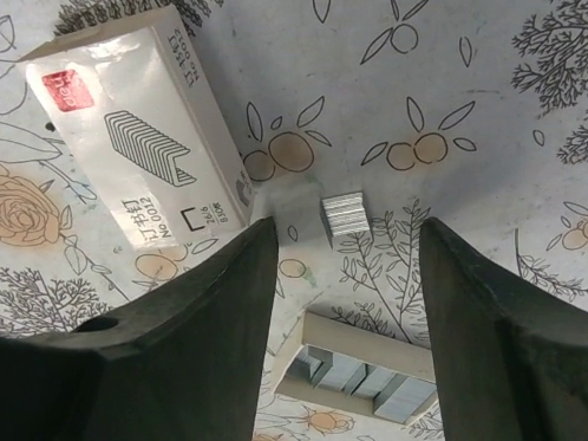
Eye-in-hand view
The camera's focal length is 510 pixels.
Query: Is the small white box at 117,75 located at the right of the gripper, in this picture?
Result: no
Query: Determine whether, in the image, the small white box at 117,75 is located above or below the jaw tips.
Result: above
